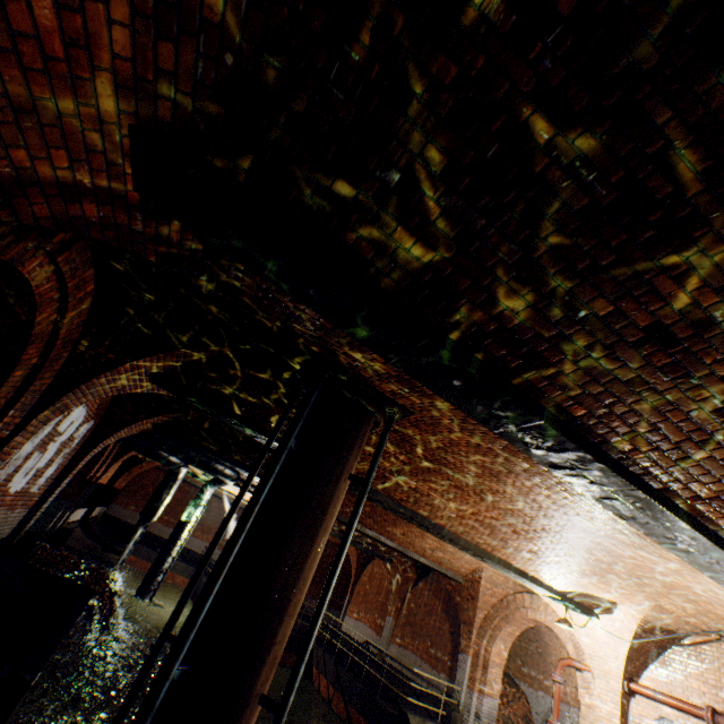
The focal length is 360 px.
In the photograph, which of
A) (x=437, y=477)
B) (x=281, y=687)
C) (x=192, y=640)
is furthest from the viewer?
(x=281, y=687)

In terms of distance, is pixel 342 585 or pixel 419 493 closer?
pixel 419 493

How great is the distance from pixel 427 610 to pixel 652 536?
47.6 ft

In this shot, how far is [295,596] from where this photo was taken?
12.1 feet

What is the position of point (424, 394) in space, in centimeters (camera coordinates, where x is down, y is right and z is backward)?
(35, 68, -390)

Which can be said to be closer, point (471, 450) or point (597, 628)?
point (471, 450)

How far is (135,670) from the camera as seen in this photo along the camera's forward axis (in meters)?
18.8

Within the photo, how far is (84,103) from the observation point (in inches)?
76.8

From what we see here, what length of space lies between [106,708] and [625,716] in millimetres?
19188

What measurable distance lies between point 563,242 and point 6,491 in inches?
378

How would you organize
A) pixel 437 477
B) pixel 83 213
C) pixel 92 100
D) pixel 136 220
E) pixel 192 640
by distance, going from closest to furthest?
pixel 92 100 → pixel 83 213 → pixel 136 220 → pixel 192 640 → pixel 437 477

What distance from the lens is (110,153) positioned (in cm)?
226

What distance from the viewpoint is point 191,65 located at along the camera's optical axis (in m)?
1.88

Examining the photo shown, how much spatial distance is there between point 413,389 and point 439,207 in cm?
218

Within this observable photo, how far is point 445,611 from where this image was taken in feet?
48.5

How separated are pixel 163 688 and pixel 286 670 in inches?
671

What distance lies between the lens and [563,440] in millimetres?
3135

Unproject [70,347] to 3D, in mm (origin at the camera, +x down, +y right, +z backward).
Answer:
(-208, -4294, -5336)

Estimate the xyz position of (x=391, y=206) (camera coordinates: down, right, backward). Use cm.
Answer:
(-95, 18, -222)

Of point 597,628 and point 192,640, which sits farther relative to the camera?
point 597,628

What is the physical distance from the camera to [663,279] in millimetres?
2109

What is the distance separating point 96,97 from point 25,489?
353 inches

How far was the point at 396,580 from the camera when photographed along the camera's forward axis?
17.4 m
